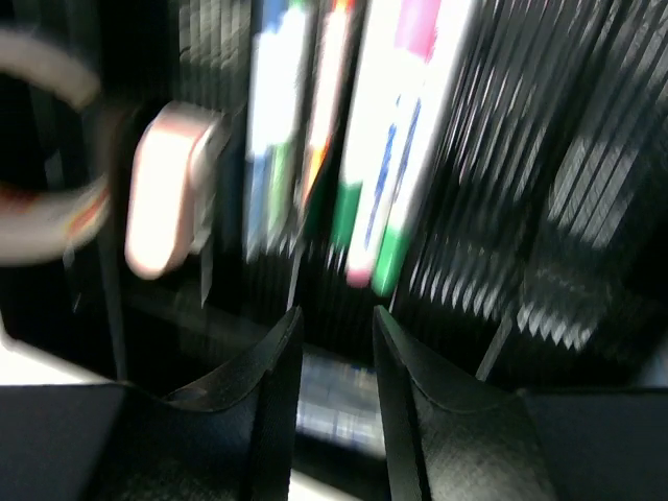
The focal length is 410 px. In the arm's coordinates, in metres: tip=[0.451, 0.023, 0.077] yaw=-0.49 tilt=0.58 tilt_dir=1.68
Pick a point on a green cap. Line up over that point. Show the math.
Green cap: at (395, 240)
Spot straight below the gripper: (374, 258)
Gap right in the image ≈ 0.009 m
Gap up in the image ≈ 0.009 m
Image right, in the arm's axes = (cos(yaw), sin(yaw)) = (cos(-0.49), sin(-0.49)) = (0.882, -0.471)
Image up, in the arm's axes = (-sin(yaw), cos(yaw)) = (0.471, 0.882)
Move = gap right × image right + gap up × image up = 0.009 × (0.882, -0.471) + 0.009 × (0.471, 0.882) = (0.012, 0.004) m
Goal = tip + move = (0.451, 0.023) + (0.012, 0.004) = (0.463, 0.027) m
Length of the move = √(0.012² + 0.004²) = 0.013 m
Lined up before moving (within 0.02 m)? 0.013 < 0.02, so yes
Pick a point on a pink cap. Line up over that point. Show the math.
Pink cap: at (419, 16)
Spot straight below the gripper: (374, 258)
Gap right in the image ≈ 0.013 m
Gap up in the image ≈ 0.097 m
Image right, in the arm's axes = (cos(yaw), sin(yaw)) = (cos(-0.49), sin(-0.49)) = (0.882, -0.471)
Image up, in the arm's axes = (-sin(yaw), cos(yaw)) = (0.471, 0.882)
Move = gap right × image right + gap up × image up = 0.013 × (0.882, -0.471) + 0.097 × (0.471, 0.882) = (0.057, 0.079) m
Goal = tip + move = (0.451, 0.023) + (0.057, 0.079) = (0.508, 0.102) m
Length of the move = √(0.057² + 0.079²) = 0.097 m
Lined up before moving (within 0.02 m)? 0.097 ≥ 0.02, so no
